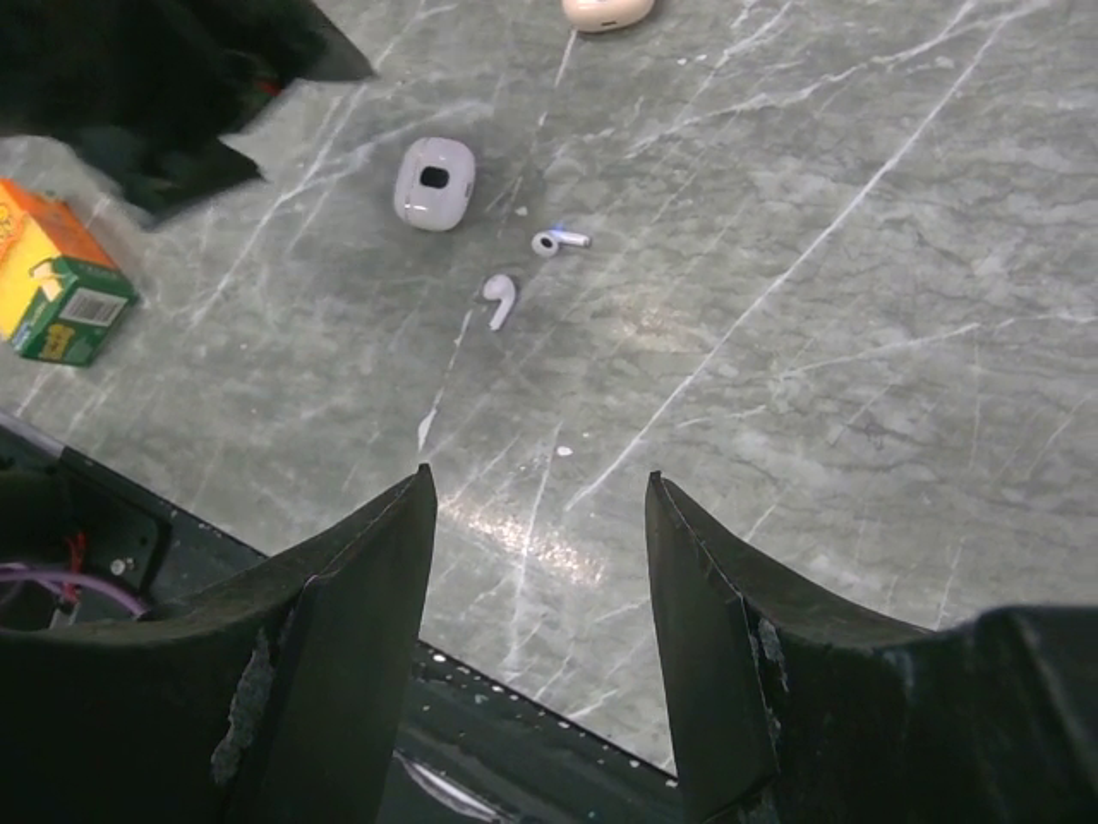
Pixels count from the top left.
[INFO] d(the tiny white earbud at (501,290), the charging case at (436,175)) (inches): 3
